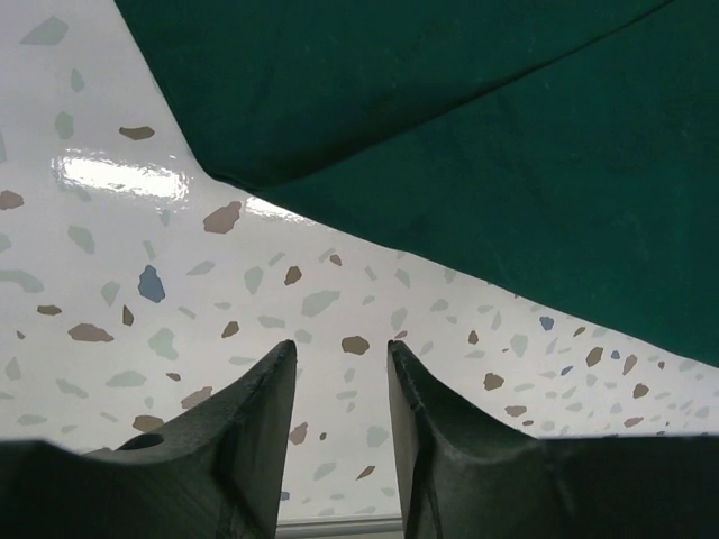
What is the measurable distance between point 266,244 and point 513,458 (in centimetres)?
20.7

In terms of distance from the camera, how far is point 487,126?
22.7 cm

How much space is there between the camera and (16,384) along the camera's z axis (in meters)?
0.235

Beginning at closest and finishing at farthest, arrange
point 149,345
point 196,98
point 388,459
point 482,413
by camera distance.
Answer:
point 482,413 < point 196,98 < point 149,345 < point 388,459

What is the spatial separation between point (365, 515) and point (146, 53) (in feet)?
1.170

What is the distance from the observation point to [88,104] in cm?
18.5

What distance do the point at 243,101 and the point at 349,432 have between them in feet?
0.747

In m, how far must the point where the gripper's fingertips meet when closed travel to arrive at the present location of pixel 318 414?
0.167

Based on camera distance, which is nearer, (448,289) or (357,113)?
(357,113)

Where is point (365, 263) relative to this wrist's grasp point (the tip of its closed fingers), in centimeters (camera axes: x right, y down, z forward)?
(0.7, -3.0, 10.4)

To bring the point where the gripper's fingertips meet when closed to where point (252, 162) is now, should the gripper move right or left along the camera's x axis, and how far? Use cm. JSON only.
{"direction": "left", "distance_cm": 4.7}

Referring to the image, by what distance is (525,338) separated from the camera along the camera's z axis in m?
0.310

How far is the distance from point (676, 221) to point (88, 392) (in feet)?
1.257

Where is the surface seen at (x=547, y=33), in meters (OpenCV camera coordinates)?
(0.089, -0.119, 0.214)

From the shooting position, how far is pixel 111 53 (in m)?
0.178

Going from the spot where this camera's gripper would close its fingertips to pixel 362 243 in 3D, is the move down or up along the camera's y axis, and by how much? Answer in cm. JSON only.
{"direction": "up", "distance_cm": 4.1}

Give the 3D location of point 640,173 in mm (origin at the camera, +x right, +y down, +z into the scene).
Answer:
(168, -61, 265)

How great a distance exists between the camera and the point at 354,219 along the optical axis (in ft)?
0.776

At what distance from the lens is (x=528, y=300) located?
29.4 centimetres

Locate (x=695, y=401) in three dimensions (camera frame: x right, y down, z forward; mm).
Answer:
(305, 119, 401)

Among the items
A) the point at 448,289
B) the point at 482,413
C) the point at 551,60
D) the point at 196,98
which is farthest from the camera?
the point at 448,289

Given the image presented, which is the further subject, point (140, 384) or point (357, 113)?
point (140, 384)

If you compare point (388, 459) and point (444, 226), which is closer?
point (444, 226)

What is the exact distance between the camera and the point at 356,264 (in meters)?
0.251

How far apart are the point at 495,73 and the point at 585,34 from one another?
0.166ft

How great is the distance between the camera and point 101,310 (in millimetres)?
228

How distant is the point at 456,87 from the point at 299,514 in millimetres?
324
